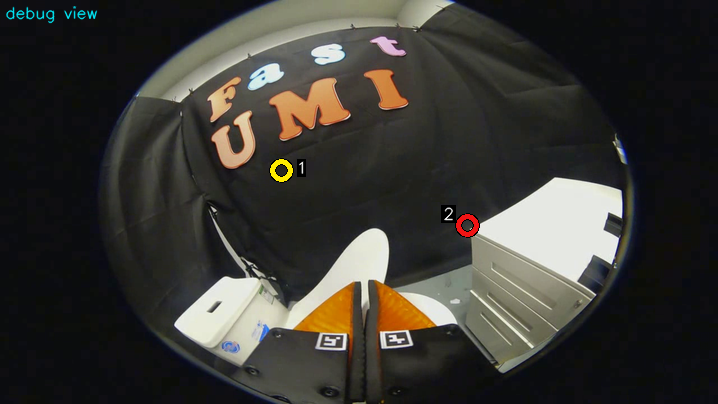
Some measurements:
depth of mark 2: 1100 mm
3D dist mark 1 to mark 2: 1247 mm
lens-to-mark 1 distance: 979 mm
